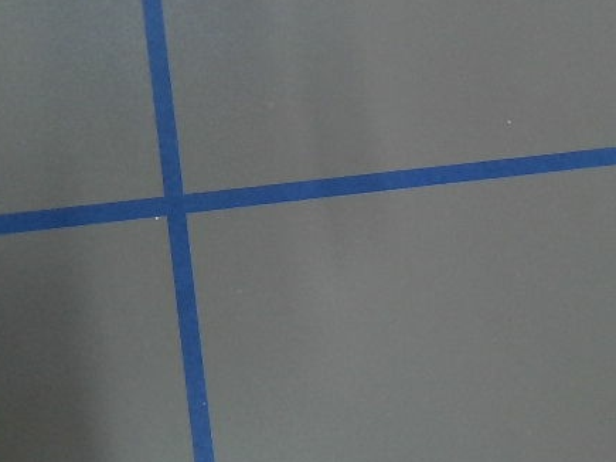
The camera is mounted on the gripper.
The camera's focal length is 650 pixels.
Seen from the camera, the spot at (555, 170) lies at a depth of 37 cm.
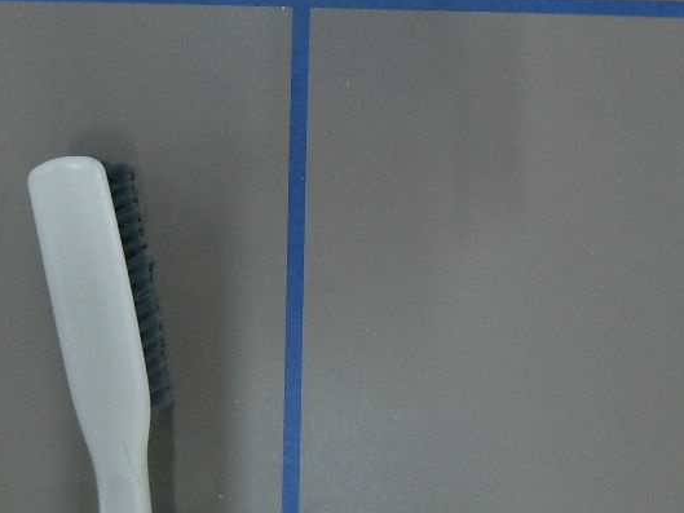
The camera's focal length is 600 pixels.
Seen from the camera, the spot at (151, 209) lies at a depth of 34 cm.
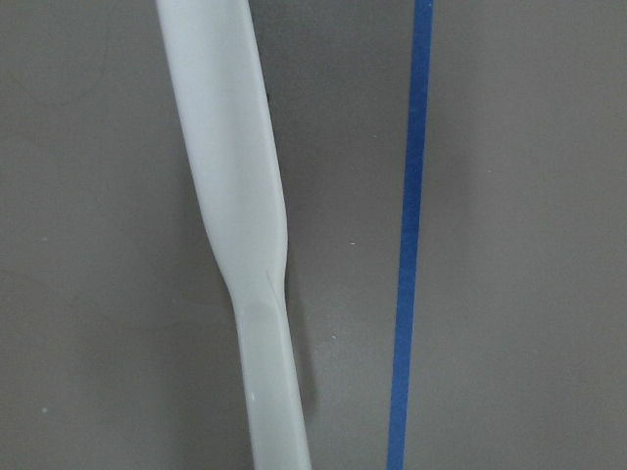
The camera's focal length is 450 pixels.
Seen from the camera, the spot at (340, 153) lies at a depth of 25 cm.
